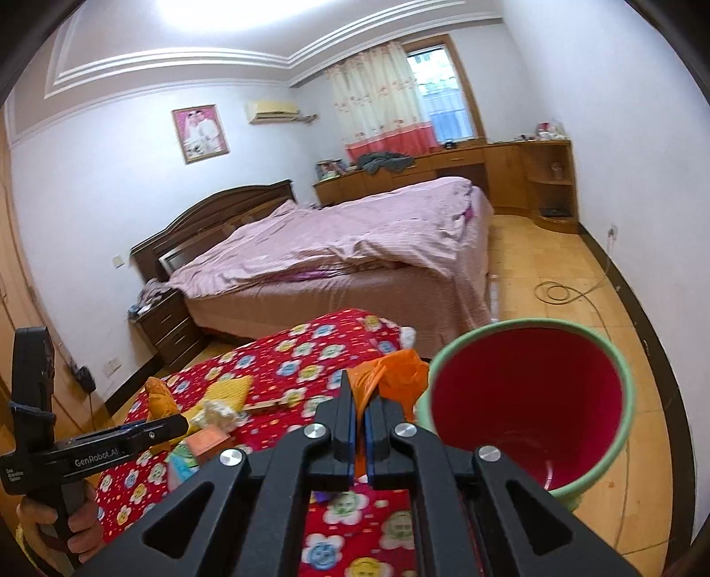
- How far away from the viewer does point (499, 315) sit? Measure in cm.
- Looks like 123.5 centimeters.
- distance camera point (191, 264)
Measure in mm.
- Somewhere near 1917 millimeters.
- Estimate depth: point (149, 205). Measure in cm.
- The depth is 172.1 centimeters.
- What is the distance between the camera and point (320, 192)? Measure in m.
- 3.597 meters, roughly.
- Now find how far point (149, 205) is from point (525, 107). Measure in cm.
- About 393.8 centimeters, straight-line.
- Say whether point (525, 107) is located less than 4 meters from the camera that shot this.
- Yes.
